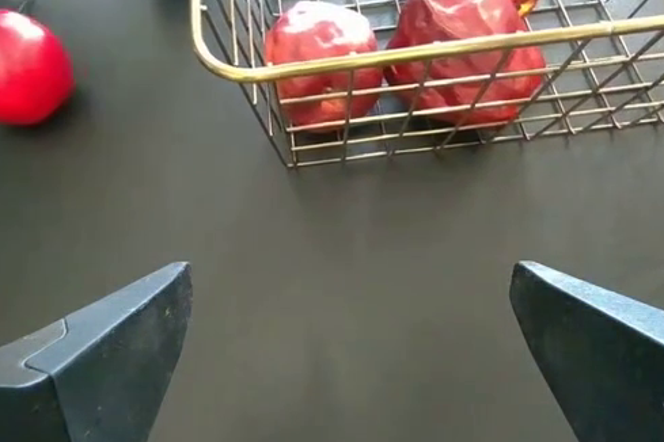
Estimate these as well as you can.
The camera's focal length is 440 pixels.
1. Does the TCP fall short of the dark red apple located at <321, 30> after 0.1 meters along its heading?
yes
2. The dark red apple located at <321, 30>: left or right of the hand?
left
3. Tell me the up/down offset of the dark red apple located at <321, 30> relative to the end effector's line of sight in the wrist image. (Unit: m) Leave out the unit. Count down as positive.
-0.066
